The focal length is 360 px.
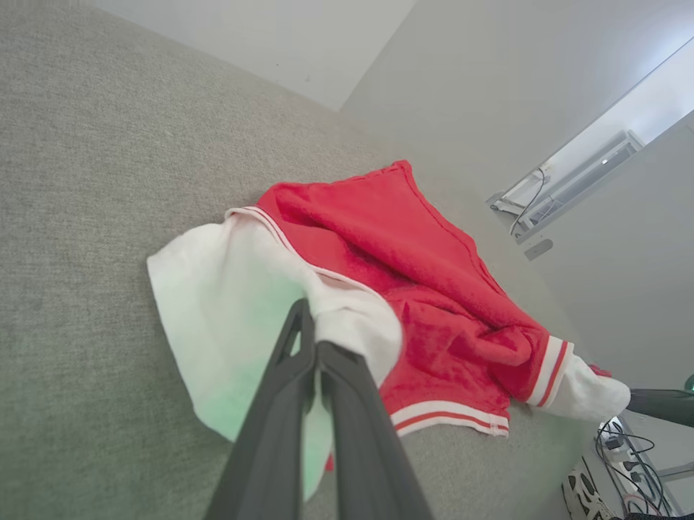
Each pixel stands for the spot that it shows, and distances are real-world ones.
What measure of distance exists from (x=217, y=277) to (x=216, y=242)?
0.020m

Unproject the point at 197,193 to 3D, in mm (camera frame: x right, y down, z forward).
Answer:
(-85, -38, 197)

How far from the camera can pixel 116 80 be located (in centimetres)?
20.6

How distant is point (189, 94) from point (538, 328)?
0.320 meters

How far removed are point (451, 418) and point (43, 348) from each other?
23.2 cm

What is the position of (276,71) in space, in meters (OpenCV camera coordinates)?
(-0.119, -0.320, 0.585)

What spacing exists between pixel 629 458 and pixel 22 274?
4.425ft

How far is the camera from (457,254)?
1.161ft

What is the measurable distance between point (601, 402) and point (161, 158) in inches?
14.42

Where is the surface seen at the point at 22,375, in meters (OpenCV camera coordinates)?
(-0.111, 0.040, 0.112)

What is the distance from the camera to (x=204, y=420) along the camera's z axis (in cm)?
13.9

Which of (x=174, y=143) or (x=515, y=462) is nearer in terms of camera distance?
(x=174, y=143)

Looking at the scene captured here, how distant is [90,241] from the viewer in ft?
0.480

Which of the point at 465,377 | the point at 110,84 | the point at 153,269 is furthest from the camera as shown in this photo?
the point at 465,377

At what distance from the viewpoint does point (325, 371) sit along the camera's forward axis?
0.075m

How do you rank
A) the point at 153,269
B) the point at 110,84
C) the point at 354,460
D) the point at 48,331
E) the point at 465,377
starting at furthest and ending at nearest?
the point at 465,377 > the point at 110,84 > the point at 153,269 > the point at 48,331 > the point at 354,460

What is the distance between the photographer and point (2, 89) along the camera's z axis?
156mm

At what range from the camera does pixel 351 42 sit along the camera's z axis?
60.6 centimetres

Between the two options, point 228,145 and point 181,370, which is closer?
point 181,370

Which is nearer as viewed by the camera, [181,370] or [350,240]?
[181,370]

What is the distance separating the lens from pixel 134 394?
133 millimetres

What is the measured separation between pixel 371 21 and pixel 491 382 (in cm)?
58.6

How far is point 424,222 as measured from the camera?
34.7cm
